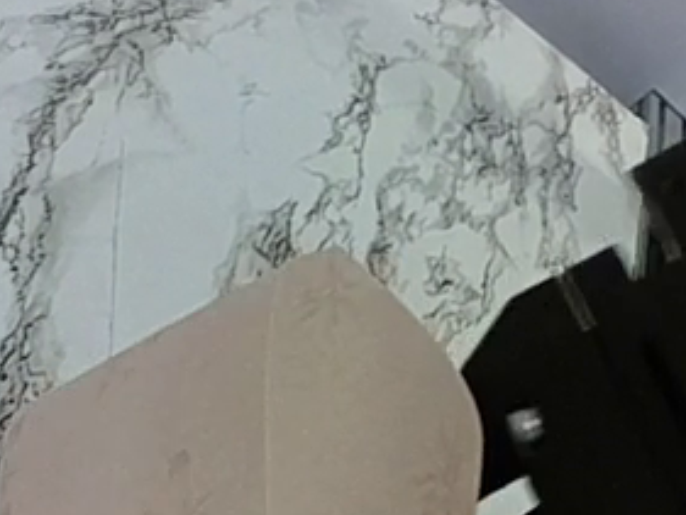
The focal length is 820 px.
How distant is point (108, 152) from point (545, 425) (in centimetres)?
28.8

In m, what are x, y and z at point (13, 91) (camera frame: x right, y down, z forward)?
(-0.147, -0.073, 0.343)

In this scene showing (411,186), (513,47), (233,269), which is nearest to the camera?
(233,269)

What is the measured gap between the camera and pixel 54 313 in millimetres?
304

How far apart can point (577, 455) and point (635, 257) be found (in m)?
0.459

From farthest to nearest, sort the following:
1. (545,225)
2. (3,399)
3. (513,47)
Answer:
(513,47) → (545,225) → (3,399)

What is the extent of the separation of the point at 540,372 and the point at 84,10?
0.347 meters

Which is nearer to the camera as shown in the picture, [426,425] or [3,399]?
[426,425]

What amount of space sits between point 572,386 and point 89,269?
0.253m

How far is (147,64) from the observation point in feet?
1.277

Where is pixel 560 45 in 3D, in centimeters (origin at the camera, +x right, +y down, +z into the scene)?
(18.3, -18.3, 67.4)

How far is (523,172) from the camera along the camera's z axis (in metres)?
0.505

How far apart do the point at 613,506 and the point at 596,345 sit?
23 millimetres

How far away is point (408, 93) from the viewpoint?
0.483 m

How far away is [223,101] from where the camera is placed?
0.404 meters

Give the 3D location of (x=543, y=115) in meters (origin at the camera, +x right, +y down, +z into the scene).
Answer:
(0.136, -0.098, 0.550)

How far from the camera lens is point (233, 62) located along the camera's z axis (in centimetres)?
42.2

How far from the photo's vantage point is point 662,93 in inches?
26.79

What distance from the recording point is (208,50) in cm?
41.7

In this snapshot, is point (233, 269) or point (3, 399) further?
point (233, 269)

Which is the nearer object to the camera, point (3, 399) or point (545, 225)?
point (3, 399)

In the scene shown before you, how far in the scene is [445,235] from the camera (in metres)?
0.436

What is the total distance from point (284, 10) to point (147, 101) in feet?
0.402
